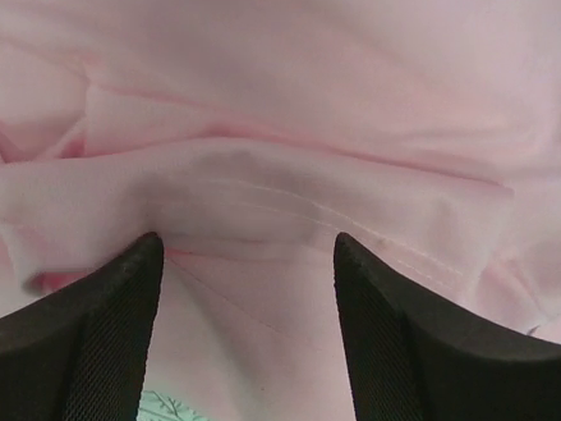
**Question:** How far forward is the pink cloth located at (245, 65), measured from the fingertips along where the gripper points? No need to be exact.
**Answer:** 5 centimetres from the fingertips.

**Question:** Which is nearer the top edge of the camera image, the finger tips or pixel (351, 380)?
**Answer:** The finger tips are closer to the top edge than pixel (351, 380).

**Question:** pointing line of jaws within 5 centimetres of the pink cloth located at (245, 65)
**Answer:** yep

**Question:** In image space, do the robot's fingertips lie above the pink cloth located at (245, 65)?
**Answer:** Nope.

